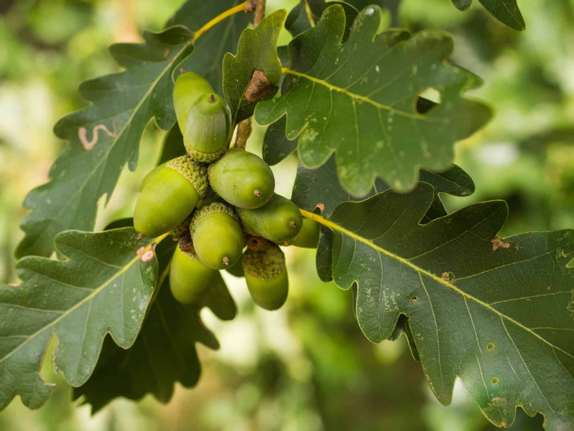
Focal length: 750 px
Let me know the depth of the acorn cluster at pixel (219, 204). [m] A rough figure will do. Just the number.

0.22

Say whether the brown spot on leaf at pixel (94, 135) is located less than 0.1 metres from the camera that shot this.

no

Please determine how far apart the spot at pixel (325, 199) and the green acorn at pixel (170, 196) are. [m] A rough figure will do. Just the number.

0.05

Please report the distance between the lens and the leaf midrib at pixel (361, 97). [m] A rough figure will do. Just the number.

0.20

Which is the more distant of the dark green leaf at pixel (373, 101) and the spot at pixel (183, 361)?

spot at pixel (183, 361)

